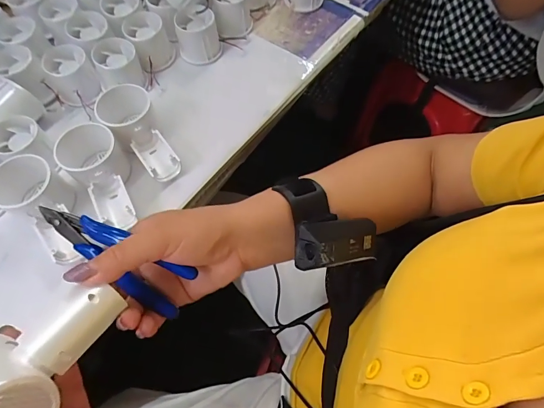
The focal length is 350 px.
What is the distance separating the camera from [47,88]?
0.440 metres

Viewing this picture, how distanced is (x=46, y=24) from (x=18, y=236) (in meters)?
0.288

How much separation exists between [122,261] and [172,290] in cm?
6.6

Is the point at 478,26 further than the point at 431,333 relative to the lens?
Yes

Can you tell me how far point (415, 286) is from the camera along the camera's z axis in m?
0.238

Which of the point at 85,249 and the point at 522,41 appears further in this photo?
the point at 522,41

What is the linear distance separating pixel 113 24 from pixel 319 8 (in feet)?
0.952

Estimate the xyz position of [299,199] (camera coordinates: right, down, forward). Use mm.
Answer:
(21, -4, 279)

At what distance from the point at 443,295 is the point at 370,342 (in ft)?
0.205

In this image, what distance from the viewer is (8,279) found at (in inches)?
13.92

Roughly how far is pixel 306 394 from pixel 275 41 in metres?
0.448

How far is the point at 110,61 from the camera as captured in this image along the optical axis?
433 millimetres

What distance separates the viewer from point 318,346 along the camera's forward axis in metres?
0.371

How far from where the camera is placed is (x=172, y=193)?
0.397 metres

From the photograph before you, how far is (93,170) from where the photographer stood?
1.183 feet

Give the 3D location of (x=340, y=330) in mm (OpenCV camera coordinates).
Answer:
(72, 134, 374)

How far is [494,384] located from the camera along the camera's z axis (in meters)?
0.173

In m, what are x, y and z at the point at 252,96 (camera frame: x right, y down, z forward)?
(-0.028, -0.153, 0.506)

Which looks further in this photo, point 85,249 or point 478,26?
point 478,26

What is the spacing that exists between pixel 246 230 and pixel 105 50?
0.332 metres

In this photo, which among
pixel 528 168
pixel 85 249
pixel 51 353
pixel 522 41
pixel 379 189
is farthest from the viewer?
pixel 522 41

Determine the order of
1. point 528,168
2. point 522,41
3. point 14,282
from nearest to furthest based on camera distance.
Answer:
point 528,168 → point 14,282 → point 522,41

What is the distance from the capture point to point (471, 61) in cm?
71.7
